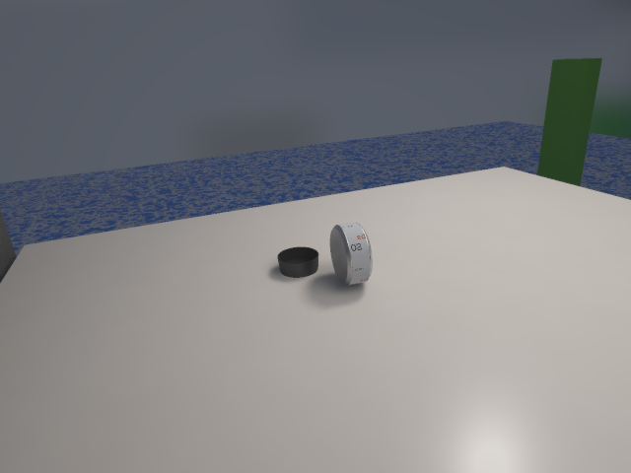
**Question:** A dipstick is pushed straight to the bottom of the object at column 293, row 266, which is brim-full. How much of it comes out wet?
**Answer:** Around 0.8 in.

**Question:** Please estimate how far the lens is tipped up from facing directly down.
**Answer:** Around 68°.

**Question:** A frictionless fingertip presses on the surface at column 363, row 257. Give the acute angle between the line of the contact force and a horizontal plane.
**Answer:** Around 15°.

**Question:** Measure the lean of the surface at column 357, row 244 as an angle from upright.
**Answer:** Around 39°.

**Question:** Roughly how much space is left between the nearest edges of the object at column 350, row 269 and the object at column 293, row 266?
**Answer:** Around 0.8 in.

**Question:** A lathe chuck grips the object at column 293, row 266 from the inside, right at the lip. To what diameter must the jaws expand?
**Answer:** Around 2.3 in.

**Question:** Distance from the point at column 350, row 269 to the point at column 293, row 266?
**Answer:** Around 4.0 in.

